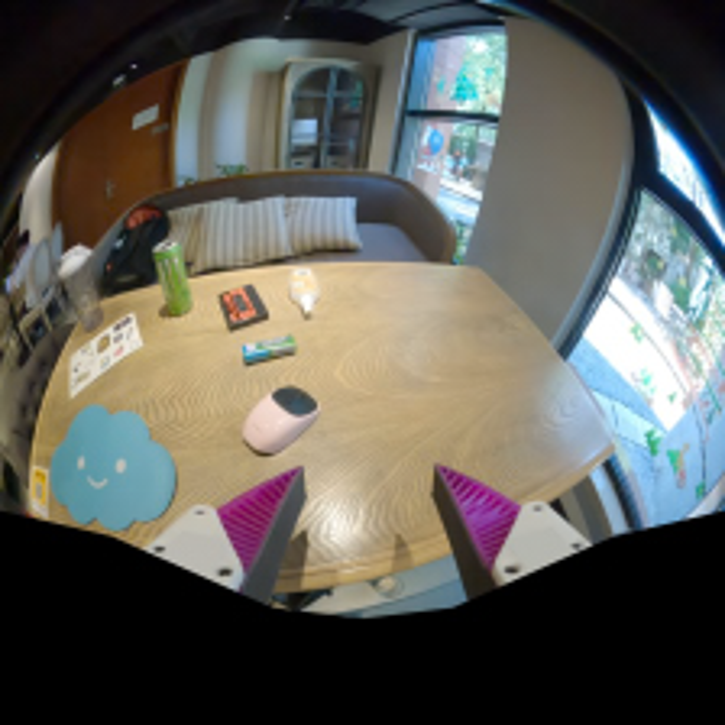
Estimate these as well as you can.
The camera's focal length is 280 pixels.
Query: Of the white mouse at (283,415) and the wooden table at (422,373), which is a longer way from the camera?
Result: the wooden table
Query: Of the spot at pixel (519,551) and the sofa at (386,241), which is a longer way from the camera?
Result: the sofa at (386,241)
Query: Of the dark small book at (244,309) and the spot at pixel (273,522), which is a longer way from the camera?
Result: the dark small book at (244,309)
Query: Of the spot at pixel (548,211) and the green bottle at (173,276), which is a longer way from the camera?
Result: the spot at pixel (548,211)
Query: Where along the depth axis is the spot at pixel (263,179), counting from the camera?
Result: 121.8 centimetres
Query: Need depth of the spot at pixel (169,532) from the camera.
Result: 7.1 centimetres
